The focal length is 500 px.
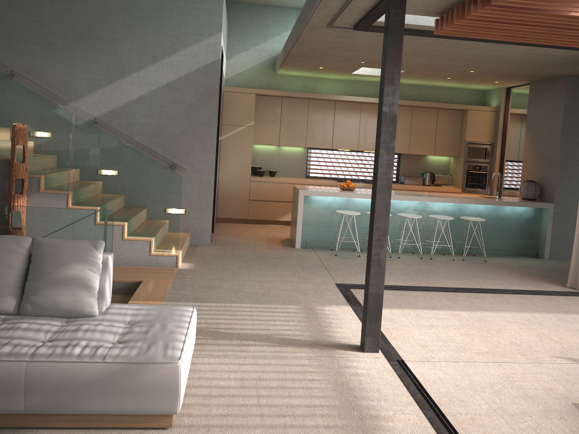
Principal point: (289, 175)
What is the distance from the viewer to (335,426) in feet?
9.34

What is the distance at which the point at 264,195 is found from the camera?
376 inches

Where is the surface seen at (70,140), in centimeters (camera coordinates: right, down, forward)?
(-258, -40, 588)

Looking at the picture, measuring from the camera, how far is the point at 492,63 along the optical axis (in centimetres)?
733

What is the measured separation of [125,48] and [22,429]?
18.3ft

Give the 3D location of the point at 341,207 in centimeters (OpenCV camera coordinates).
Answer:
(81, 50, 781)

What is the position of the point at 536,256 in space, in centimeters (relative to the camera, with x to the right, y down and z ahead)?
(400, 131, 808)

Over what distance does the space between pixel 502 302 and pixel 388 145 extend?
9.49 feet

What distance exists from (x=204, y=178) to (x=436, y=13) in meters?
4.01

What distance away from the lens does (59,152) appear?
19.3 ft

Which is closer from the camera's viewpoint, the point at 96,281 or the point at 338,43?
the point at 96,281

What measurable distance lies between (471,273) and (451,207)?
1486 millimetres

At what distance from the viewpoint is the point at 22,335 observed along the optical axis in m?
2.85

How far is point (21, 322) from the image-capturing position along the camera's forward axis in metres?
3.03

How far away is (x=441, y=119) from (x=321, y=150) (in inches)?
98.4

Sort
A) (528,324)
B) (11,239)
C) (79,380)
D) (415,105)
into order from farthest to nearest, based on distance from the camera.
(415,105) → (528,324) → (11,239) → (79,380)

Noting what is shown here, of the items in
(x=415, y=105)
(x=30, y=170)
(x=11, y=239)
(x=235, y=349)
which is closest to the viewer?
(x=11, y=239)

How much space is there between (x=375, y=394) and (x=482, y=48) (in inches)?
186

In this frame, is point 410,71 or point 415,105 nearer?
point 410,71

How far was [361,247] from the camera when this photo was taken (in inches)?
310

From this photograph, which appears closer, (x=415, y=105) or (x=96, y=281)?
(x=96, y=281)

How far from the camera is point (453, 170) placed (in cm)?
1035

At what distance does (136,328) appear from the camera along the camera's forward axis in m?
3.07
